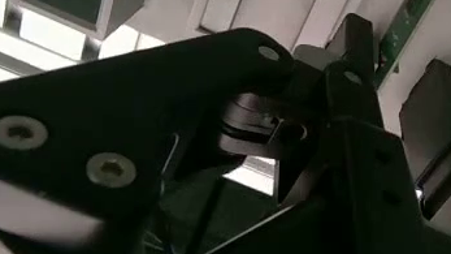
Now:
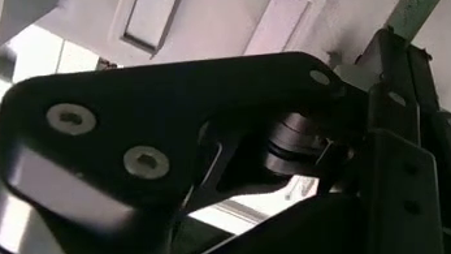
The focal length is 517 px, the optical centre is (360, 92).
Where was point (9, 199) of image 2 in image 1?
on the gripper
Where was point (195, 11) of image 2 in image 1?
[256, 4]
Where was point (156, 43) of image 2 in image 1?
hidden
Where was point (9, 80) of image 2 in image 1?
hidden
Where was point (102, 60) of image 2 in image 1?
hidden
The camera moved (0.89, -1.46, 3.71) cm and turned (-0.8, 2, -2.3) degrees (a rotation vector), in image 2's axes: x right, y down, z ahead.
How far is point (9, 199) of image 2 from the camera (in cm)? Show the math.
Match in image 1: it moves with the camera, so can't triangulate
Estimated depth ≈ 7.2 cm
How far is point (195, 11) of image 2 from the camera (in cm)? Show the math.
Match in image 1: (256, 4)
Lens distortion: small
Corrected for the turn = (256, 4) rotated by (0.8, -2, 2.3) degrees = (241, -9)
Parallax in x = 241 − 195 = 46 px
Pixels from centre = 241 − 360 = -119 px
Depth = (focal length × move right − pixels from centre × move ahead) ÷ parallax = (517 × 0.89 − (-119) × 3.71) ÷ 46 = (460.13 − (-441.49)) ÷ 46 = 901.62 ÷ 46 = 19.6 cm
